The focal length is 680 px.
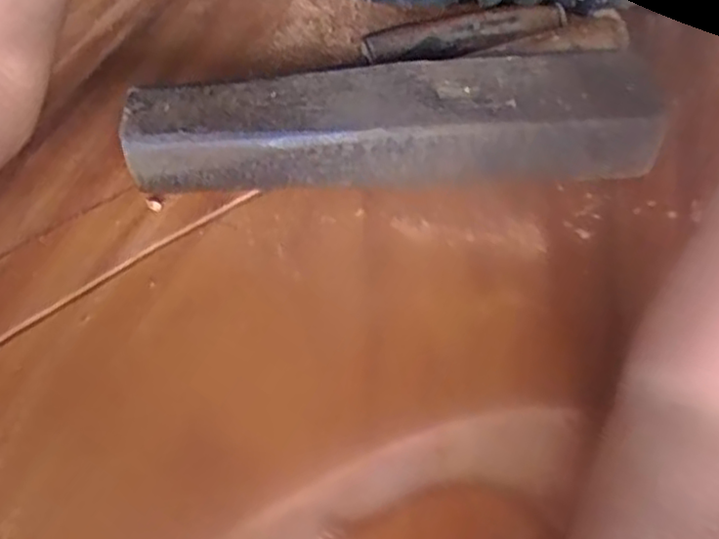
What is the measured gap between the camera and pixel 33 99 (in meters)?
0.33

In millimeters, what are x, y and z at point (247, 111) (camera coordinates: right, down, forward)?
(-54, -76, 329)

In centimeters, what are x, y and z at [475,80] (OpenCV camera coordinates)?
(5.8, -9.5, 34.1)

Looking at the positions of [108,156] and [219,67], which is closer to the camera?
[108,156]

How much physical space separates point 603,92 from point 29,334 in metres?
0.29

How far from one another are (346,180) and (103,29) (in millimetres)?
223

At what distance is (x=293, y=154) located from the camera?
0.33 metres

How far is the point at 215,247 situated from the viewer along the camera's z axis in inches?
12.92

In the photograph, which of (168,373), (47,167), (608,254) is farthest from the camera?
(47,167)

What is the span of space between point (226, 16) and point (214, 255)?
210 mm

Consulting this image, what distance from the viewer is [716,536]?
0.18 metres

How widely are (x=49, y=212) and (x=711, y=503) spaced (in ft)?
1.03

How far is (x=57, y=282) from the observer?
1.042 ft

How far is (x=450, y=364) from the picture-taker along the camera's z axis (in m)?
0.29

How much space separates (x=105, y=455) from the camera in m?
0.26

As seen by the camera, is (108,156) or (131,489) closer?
(131,489)

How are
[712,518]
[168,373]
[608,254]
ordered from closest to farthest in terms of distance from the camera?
[712,518] < [168,373] < [608,254]

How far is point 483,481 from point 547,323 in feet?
0.26

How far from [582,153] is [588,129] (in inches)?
0.55

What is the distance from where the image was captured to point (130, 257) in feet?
1.07

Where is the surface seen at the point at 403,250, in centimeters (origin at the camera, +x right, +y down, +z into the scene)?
(2.1, -0.9, 32.6)

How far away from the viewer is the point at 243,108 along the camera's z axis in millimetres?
330

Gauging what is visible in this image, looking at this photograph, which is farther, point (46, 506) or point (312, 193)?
point (312, 193)
